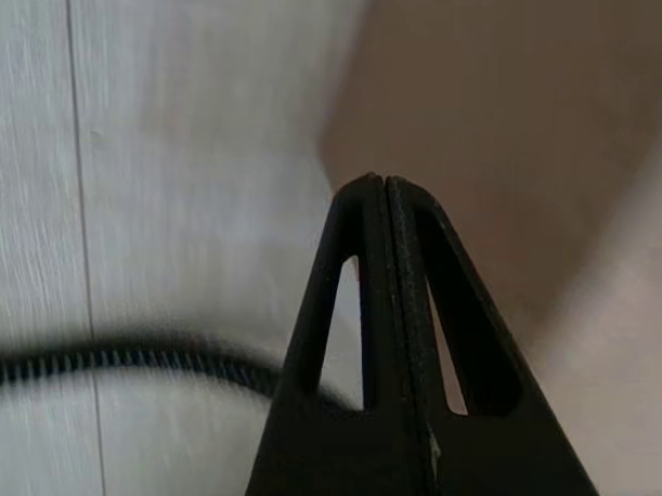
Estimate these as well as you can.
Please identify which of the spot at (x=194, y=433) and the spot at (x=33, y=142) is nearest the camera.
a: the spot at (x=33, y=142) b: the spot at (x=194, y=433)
a

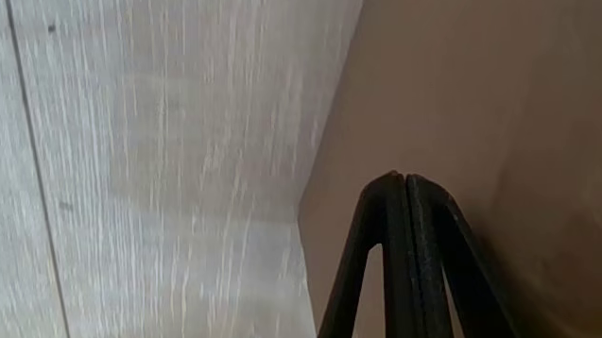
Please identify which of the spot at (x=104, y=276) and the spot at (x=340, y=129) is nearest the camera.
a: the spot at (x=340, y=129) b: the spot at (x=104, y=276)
a

